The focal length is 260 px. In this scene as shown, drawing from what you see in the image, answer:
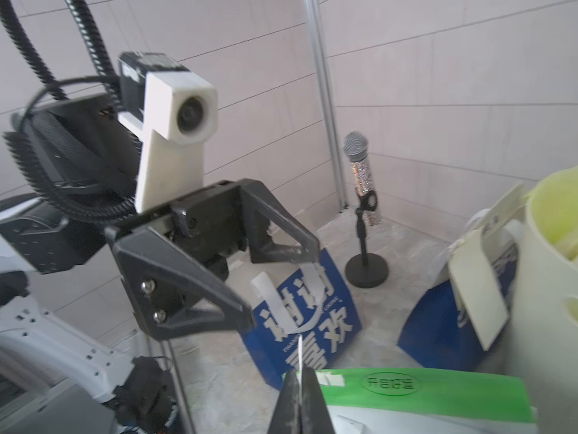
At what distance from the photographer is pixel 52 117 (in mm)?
193

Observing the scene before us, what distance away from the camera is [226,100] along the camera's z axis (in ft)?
2.42

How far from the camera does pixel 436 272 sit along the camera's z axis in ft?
1.18

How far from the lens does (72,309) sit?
673 millimetres

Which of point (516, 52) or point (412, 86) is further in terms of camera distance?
point (412, 86)

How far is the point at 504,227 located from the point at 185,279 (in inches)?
16.97

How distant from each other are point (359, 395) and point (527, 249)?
0.23 meters

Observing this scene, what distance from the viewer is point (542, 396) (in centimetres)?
28.9

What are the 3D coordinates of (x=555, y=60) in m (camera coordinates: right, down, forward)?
(0.415, -0.226, 0.403)

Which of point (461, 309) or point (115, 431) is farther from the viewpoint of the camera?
point (115, 431)

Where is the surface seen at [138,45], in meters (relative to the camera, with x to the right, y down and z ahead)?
(-0.334, -0.355, 0.619)

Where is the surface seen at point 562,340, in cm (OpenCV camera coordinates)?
(26.8, 11.2, 23.9)

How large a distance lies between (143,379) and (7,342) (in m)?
0.19

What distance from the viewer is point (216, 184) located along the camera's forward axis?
23.0 centimetres

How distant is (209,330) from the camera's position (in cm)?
15.6

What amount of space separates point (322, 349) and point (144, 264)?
39.9cm

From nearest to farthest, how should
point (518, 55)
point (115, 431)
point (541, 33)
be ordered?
point (541, 33)
point (518, 55)
point (115, 431)

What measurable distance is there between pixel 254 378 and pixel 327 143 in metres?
0.71

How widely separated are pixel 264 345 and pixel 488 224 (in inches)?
14.52

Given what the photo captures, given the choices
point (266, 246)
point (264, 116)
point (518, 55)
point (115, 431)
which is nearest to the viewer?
point (266, 246)

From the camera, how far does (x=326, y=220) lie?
101.3 centimetres

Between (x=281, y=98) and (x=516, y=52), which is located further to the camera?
(x=281, y=98)

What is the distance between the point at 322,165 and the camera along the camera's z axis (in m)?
0.94
